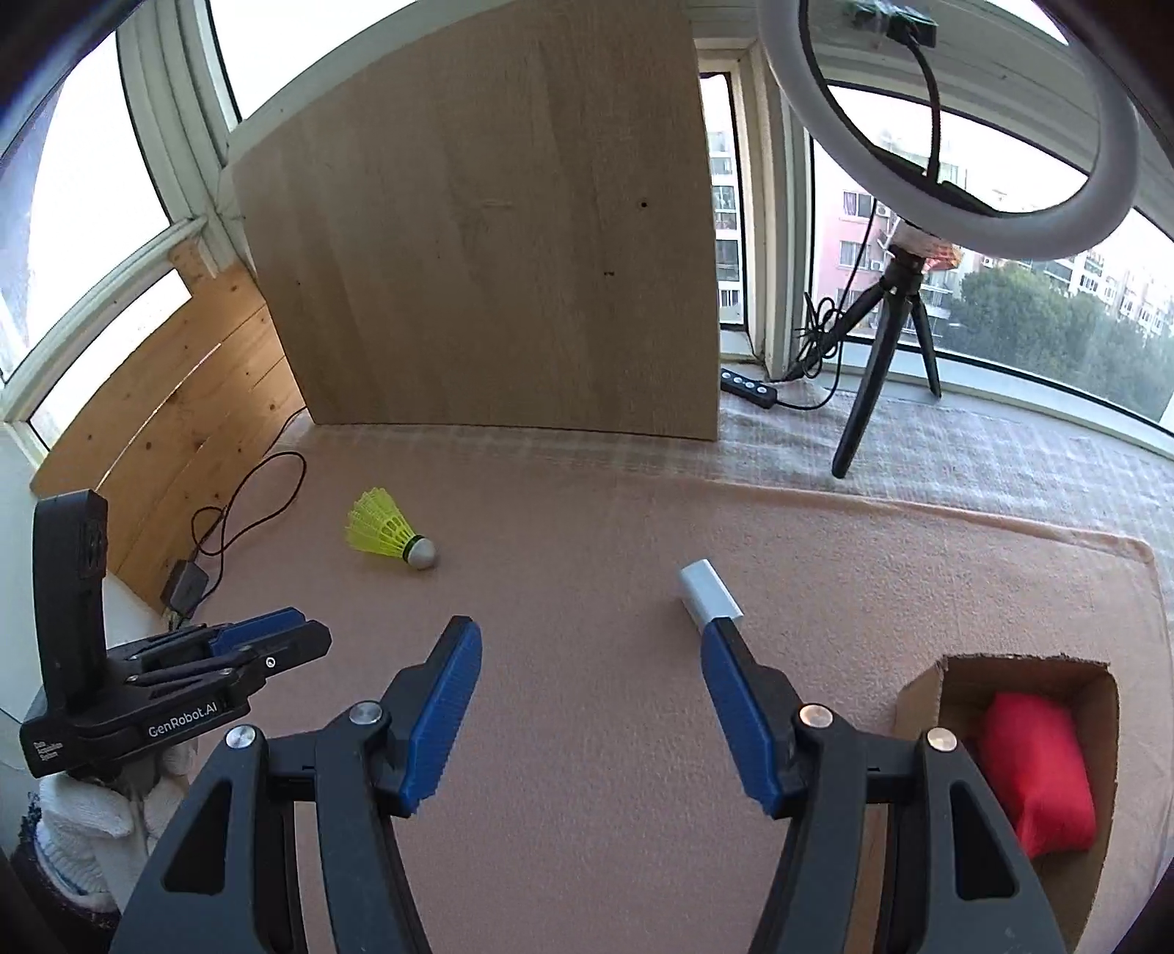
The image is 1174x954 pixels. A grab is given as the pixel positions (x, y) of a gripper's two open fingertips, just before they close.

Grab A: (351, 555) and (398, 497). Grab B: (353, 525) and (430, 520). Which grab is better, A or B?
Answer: A

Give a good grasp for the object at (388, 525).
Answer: [[387, 562], [391, 488]]

